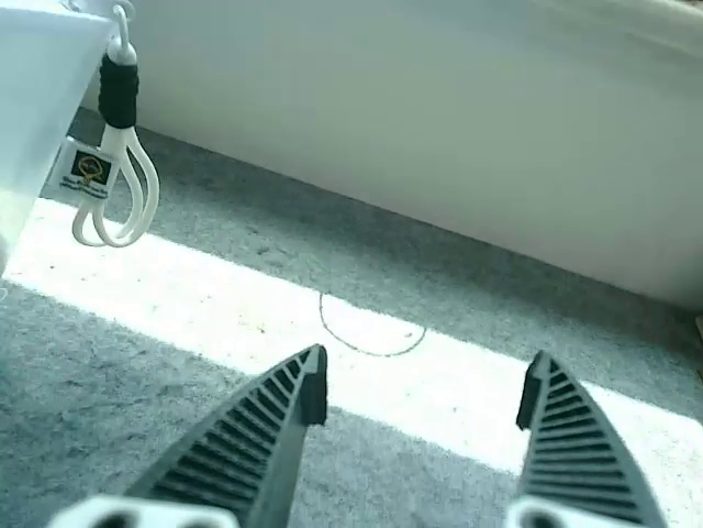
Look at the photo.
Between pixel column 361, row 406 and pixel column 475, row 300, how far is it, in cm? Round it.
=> ~17 centimetres
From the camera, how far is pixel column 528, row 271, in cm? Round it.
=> ~53 centimetres
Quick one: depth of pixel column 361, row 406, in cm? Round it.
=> ~34 centimetres
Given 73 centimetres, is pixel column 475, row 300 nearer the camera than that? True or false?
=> true
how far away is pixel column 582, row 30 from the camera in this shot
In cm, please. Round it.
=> ~42 centimetres
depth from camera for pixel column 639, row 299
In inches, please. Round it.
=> ~21 inches
